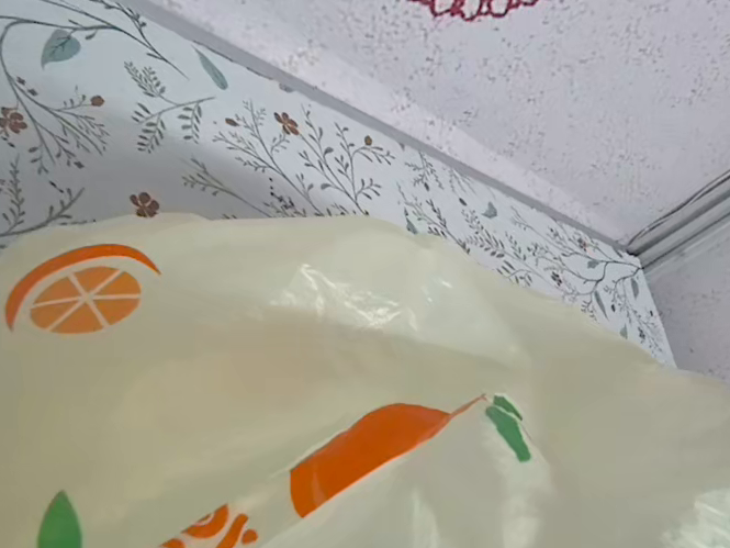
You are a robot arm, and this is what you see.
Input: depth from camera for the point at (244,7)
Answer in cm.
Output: 54.7
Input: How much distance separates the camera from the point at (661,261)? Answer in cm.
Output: 87.6
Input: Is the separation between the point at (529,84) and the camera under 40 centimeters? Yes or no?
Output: no
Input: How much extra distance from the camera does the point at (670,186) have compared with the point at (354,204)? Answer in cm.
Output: 27.6
